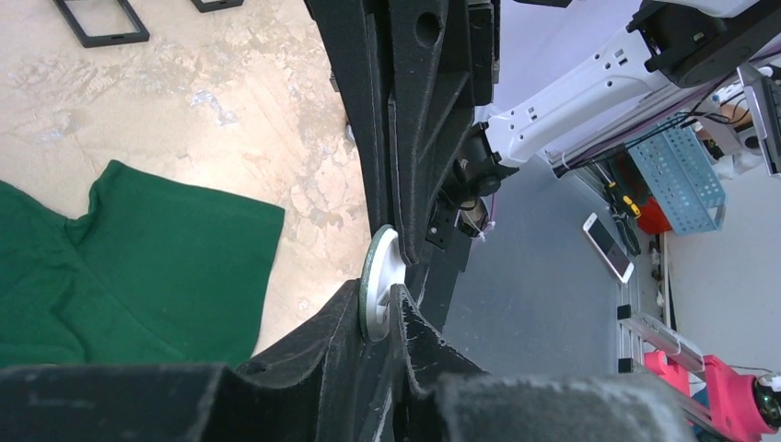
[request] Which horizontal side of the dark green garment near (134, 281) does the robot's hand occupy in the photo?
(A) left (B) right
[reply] B
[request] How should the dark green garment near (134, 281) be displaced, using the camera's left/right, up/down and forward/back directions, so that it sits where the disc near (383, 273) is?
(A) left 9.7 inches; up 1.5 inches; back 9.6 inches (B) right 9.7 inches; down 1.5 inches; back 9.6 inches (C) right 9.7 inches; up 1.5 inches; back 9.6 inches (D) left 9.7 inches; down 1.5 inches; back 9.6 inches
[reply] C
